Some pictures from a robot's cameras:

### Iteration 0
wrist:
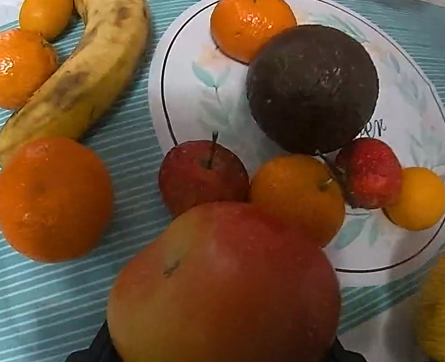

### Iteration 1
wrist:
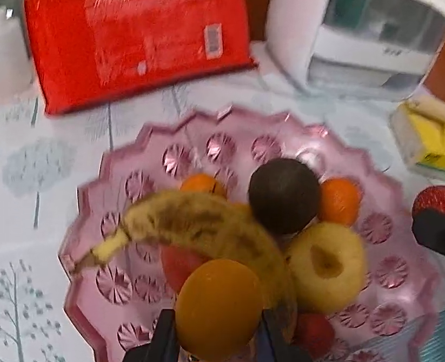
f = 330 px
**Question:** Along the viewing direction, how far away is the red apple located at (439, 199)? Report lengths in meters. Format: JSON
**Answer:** {"estimate_m": 0.143}

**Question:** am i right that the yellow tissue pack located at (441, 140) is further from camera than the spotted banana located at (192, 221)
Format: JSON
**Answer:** {"estimate": true}

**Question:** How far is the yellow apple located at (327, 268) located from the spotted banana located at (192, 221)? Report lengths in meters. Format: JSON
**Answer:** {"estimate_m": 0.109}

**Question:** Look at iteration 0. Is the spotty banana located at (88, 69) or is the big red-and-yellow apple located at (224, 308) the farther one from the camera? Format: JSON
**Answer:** {"estimate": "spotty banana"}

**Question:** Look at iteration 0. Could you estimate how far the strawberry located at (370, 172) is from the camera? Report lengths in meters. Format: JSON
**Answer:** {"estimate_m": 0.140}

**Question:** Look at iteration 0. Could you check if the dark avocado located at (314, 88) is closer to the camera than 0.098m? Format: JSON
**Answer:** {"estimate": false}

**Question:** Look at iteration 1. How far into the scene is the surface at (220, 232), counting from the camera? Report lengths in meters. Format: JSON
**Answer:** {"estimate_m": 0.179}

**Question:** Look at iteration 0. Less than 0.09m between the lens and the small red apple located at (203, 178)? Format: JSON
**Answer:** {"estimate": false}

